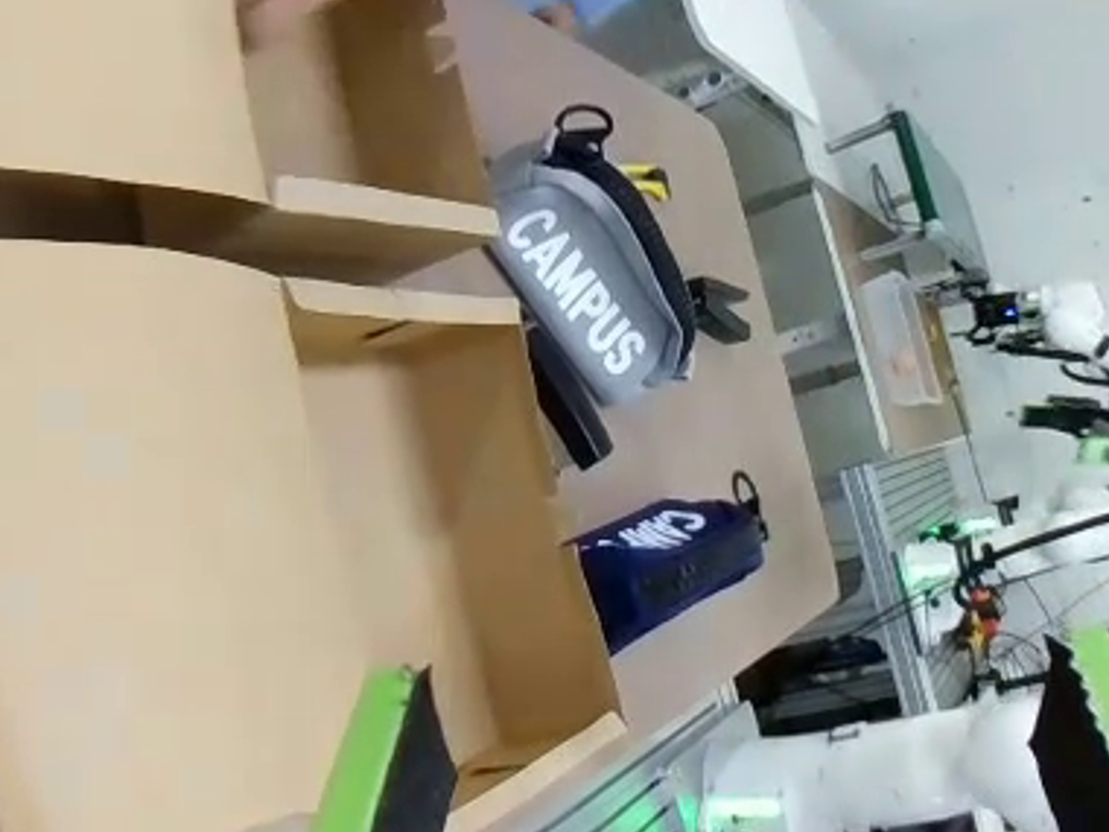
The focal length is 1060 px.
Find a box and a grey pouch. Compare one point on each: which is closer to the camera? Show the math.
Box: pixel (202, 488), depth: about 33.1 cm
Grey pouch: pixel (585, 255), depth: about 77.5 cm
Comparison: 33.1 < 77.5
Closer: box
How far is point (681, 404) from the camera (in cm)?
94.3
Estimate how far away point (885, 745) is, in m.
1.012
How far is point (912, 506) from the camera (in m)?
2.242
